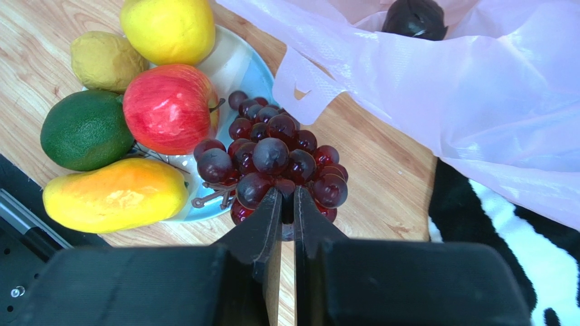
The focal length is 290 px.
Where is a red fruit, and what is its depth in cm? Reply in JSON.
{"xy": [170, 98], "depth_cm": 22.3}
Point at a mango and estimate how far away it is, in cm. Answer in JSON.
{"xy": [119, 197], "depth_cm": 24.2}
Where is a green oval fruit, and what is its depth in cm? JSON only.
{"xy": [87, 139], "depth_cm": 23.9}
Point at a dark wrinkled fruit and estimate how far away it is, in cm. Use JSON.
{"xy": [415, 16], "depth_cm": 23.9}
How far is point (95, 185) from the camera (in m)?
0.242
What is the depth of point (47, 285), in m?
0.032
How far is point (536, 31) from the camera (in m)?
0.182
